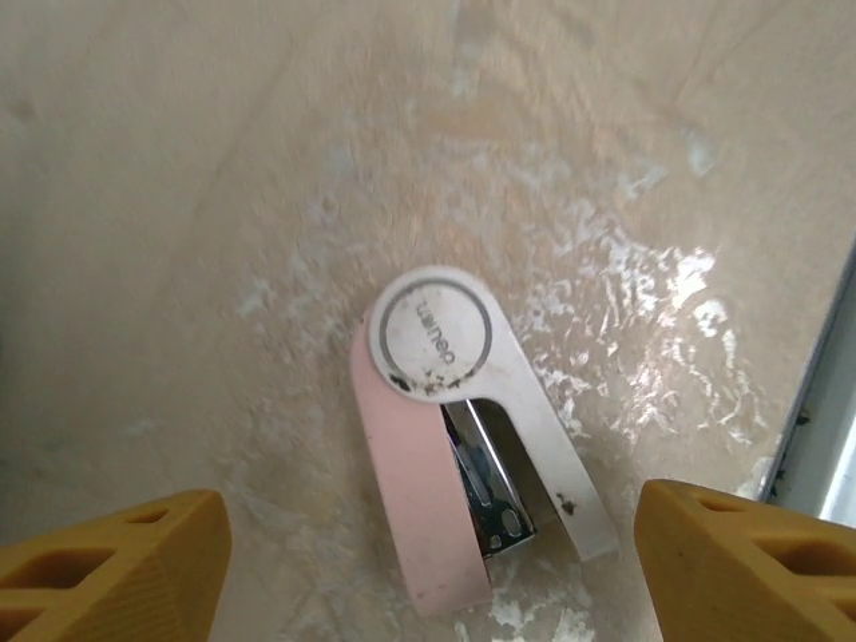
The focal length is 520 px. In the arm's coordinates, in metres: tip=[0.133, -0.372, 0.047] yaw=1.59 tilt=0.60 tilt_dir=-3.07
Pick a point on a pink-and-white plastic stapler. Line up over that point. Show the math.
Pink-and-white plastic stapler: at (462, 442)
Going straight down, the gripper lands at: (428, 500)
Gap right in the image ≈ 0.006 m
Gap up in the image ≈ 0.011 m
Image right, in the arm's axes = (cos(yaw), sin(yaw)) = (cos(1.59), sin(1.59)) = (-0.019, 1.000)
Image up, in the arm's axes = (-sin(yaw), cos(yaw)) = (-1.000, -0.019)
Move = gap right × image right + gap up × image up = 0.006 × (-0.019, 1.000) + 0.011 × (-1.000, -0.019) = (-0.011, 0.006) m
Goal = tip + move = (0.133, -0.372) + (-0.011, 0.006) = (0.122, -0.366) m
Distance to move = √((-0.011)² + 0.006²) = 0.013 m
Lined up before the move (within 0.02 m)? 0.013 < 0.02, so yes
